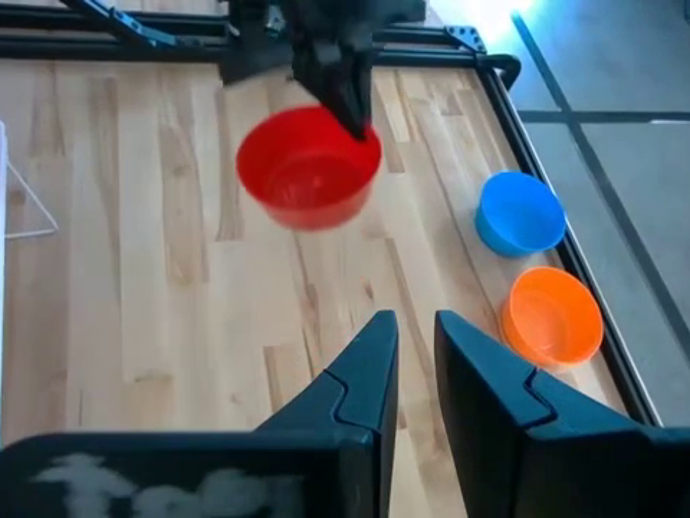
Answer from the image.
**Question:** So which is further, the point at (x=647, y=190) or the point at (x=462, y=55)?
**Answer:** point at (x=647, y=190)

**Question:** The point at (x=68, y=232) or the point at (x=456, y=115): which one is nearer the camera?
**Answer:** point at (x=68, y=232)

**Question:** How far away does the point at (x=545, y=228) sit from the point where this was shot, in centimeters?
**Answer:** 60.0

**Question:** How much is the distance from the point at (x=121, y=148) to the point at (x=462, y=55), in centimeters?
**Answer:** 53.0

